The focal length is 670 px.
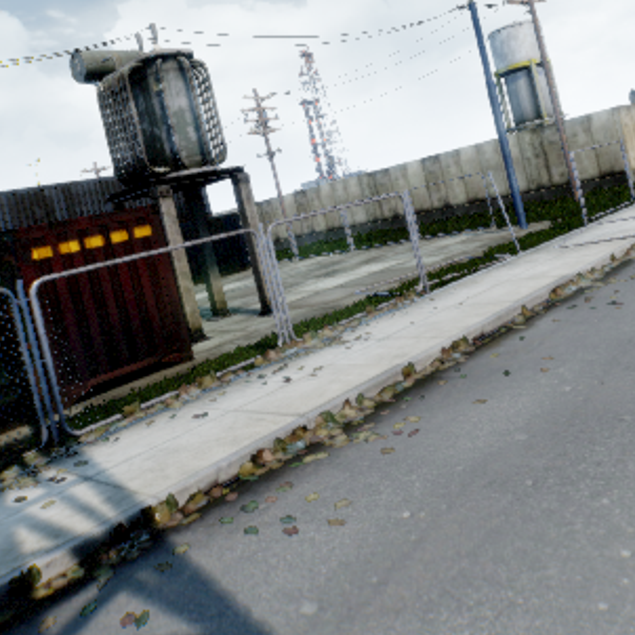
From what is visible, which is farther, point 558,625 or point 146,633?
point 146,633

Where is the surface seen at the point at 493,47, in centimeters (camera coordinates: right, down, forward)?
(1374, -2115, 4889)

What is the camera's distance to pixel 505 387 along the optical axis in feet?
25.1

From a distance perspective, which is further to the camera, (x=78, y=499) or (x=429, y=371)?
(x=429, y=371)

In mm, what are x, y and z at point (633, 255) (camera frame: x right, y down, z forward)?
(6591, -1326, 13476)

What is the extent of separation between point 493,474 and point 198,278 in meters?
28.0

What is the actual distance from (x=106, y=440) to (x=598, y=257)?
9.63 meters

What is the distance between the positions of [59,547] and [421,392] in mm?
4127

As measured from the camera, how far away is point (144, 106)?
1540cm

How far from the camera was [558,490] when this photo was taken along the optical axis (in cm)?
515

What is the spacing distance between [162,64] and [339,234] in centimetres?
2742

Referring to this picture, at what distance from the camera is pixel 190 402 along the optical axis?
992 cm

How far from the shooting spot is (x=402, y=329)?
11.1 m

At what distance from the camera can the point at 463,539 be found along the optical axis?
4888 millimetres

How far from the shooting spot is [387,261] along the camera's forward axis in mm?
22095

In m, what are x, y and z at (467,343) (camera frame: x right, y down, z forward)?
(2.19, 0.32, 9.75)

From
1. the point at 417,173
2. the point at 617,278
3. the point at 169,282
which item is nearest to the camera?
the point at 617,278

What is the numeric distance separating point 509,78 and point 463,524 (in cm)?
5017

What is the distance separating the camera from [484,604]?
13.6 feet

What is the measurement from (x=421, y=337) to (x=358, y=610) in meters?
6.09

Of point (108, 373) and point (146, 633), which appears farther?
point (108, 373)

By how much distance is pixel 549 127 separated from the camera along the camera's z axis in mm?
29674

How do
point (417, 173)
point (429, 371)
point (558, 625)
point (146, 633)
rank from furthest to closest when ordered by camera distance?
1. point (417, 173)
2. point (429, 371)
3. point (146, 633)
4. point (558, 625)
